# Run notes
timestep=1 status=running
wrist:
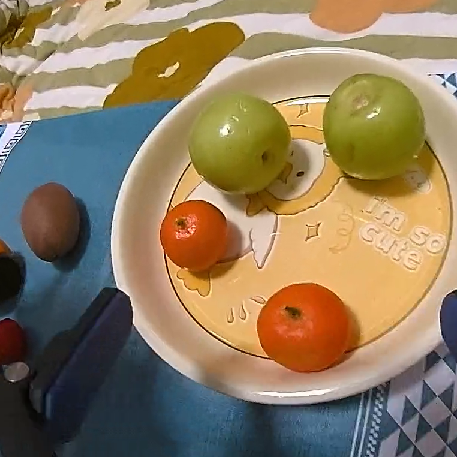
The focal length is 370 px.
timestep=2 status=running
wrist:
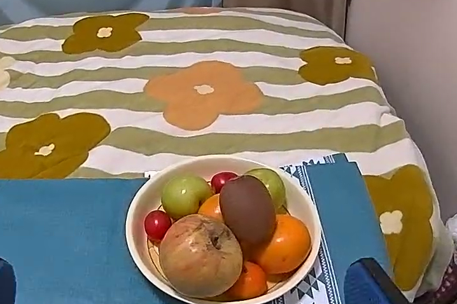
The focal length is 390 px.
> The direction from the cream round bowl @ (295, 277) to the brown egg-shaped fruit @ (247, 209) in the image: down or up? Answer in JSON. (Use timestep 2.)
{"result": "up"}
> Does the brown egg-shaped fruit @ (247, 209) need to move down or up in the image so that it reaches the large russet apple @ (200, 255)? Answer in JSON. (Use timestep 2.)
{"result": "down"}
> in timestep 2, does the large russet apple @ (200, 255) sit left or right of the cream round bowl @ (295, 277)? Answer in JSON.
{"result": "left"}
